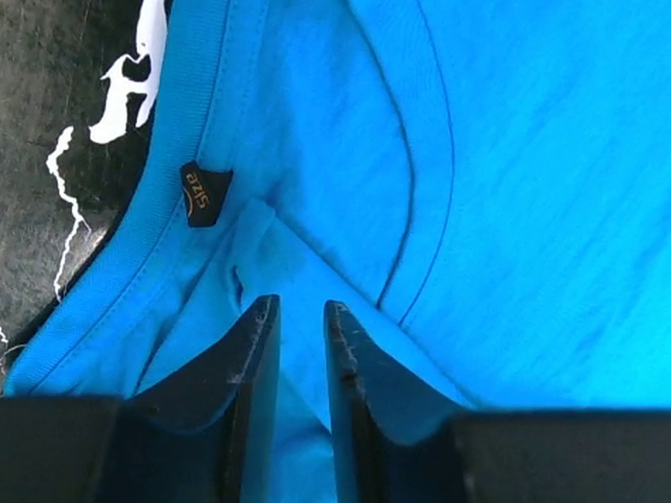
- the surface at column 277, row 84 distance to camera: 14.5cm.
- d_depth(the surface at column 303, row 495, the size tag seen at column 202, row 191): 7.5cm.
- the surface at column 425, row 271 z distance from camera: 20.5cm.
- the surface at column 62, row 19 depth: 11.9cm.
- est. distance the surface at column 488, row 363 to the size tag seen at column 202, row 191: 16.3cm.
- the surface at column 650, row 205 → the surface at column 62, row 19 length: 23.6cm.
